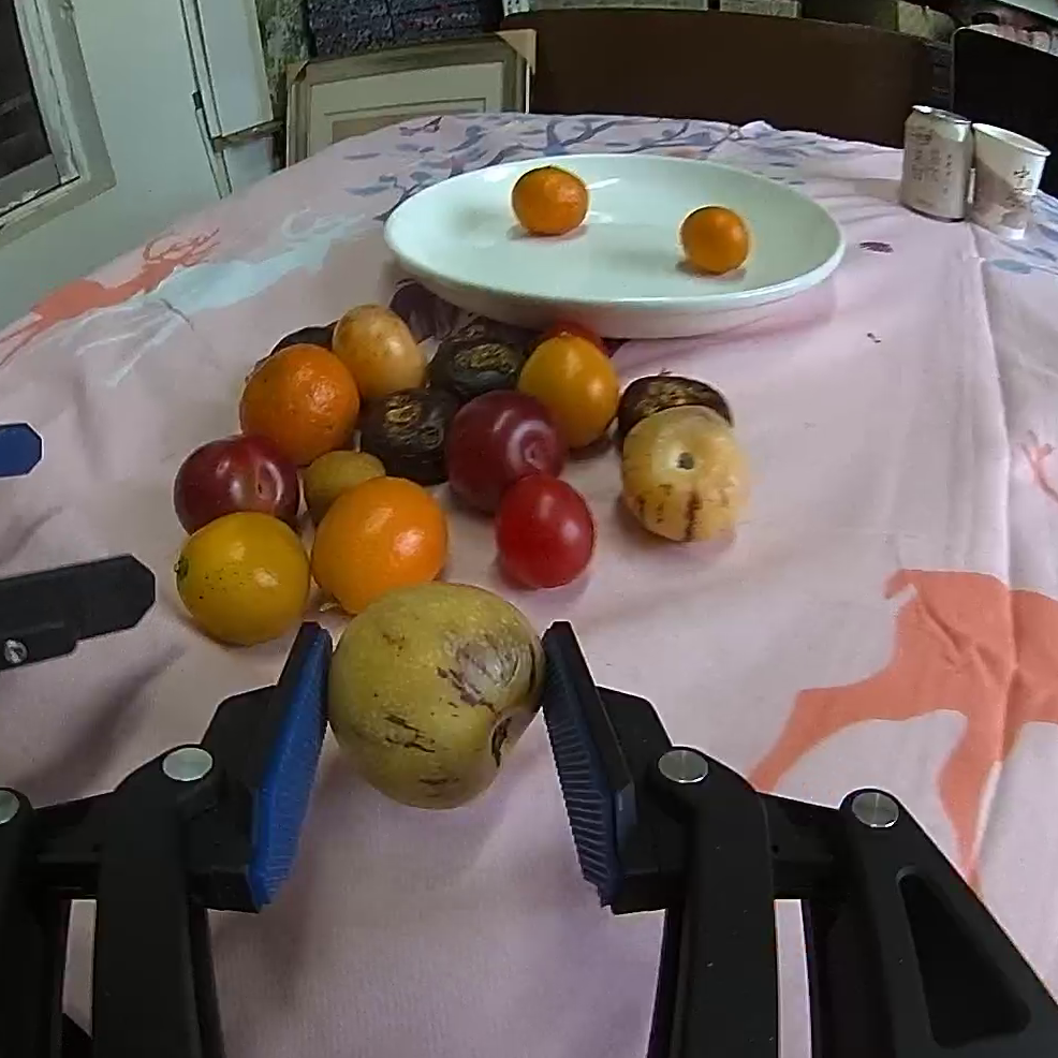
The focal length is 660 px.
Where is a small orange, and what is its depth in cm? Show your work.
Location: (300, 398)
Edge pixels: (253, 371), (352, 431)
Span in pixels = sqrt((352 - 253)**2 + (431 - 371)**2) = 116 px
Physical span ~ 4.3 cm
Distance = focal length * physical span / span in pixels = 660 * 4.3 / 116 = 24.5 cm
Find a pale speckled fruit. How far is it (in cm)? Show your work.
Location: (437, 670)
Edge pixels: (343, 633), (515, 741)
Span in pixels = sqrt((515 - 343)**2 + (741 - 633)**2) = 203 px
Physical span ~ 3.5 cm
Distance = focal length * physical span / span in pixels = 660 * 3.5 / 203 = 11.4 cm
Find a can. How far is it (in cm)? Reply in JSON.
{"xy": [938, 136], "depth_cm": 36.2}
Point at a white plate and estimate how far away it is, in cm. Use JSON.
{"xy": [616, 277], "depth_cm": 32.9}
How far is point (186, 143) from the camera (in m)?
1.35
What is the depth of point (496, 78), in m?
1.21
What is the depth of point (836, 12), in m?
0.90
